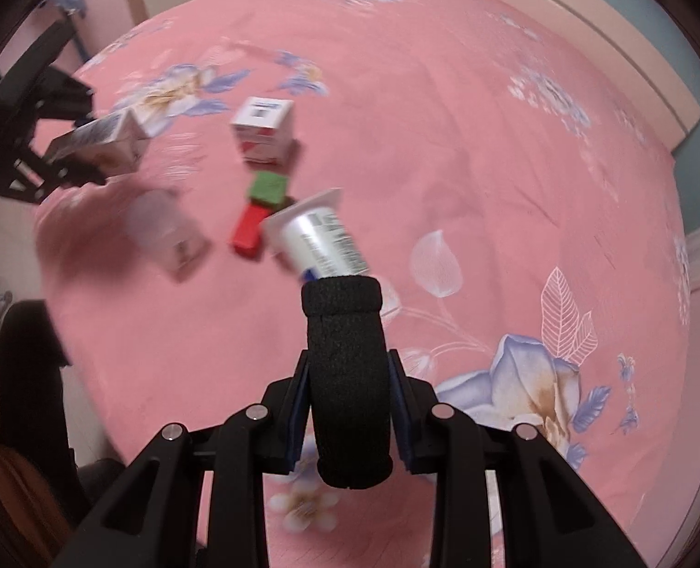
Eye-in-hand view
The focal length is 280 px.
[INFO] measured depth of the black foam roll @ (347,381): 0.092 meters
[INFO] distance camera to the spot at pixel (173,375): 0.170 meters
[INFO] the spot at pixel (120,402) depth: 0.152 meters
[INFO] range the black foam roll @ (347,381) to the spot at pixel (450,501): 0.055 meters
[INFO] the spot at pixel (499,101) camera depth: 0.343 meters
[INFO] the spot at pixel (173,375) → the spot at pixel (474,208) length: 0.308 meters
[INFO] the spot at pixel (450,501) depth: 0.044 meters
